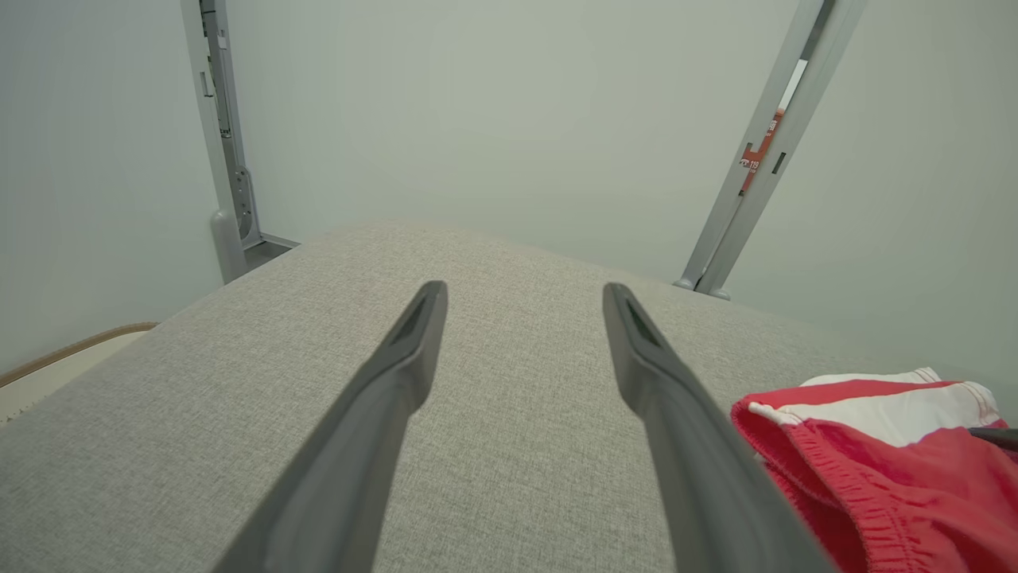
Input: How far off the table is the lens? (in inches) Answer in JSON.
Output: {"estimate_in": 8.0}
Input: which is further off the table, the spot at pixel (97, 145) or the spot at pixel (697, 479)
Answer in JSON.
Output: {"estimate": "spot at pixel (697, 479)"}
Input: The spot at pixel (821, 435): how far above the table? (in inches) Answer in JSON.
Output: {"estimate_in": 1.6}
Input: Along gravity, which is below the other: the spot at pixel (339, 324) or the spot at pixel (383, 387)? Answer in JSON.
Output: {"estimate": "spot at pixel (339, 324)"}
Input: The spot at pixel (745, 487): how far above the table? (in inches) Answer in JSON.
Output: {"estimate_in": 5.9}
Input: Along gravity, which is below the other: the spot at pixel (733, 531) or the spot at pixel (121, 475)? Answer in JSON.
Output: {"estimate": "spot at pixel (121, 475)"}
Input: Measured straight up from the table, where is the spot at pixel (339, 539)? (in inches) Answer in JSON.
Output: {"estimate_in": 5.5}
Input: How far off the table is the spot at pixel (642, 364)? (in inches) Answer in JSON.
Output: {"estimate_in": 5.9}
